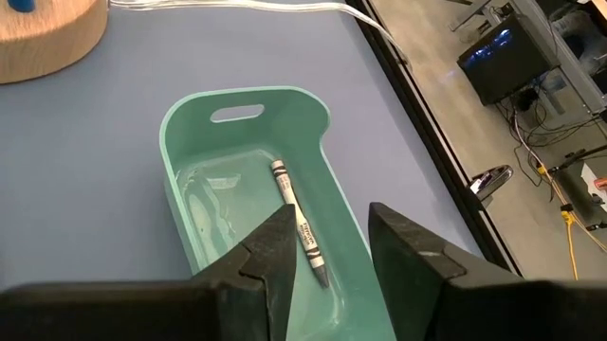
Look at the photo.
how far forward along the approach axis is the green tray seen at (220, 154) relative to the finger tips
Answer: About 4.0 inches.
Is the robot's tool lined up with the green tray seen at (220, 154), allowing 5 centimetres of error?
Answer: Nope.
